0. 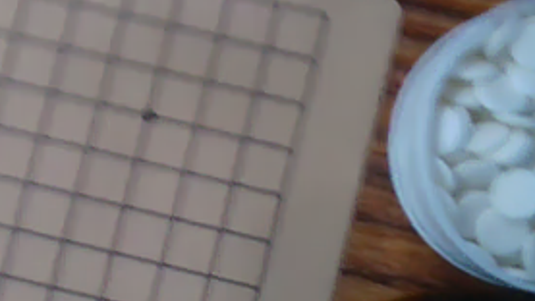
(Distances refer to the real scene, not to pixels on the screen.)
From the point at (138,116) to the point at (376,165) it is 114 millimeters.
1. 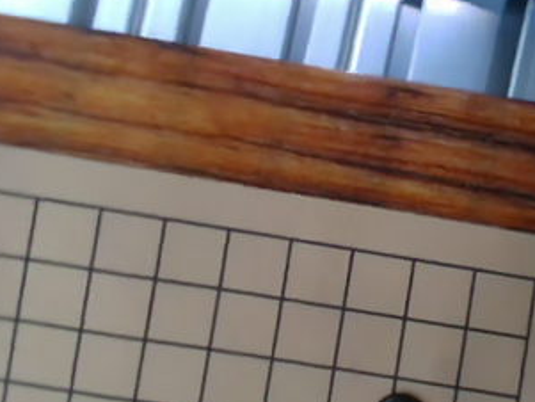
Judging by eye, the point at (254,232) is 303 millimeters from the camera.
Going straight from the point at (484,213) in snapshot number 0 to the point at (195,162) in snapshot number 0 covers 128 millimeters.
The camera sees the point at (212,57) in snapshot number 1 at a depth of 307 millimeters.
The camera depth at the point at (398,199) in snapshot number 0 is 412 millimeters.
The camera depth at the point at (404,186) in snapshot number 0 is 391 millimeters.
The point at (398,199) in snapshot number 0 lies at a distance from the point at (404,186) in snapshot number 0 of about 22 millimeters.
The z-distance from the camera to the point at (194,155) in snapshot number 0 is 406 millimeters.
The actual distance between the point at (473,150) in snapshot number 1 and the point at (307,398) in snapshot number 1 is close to 112 millimeters.
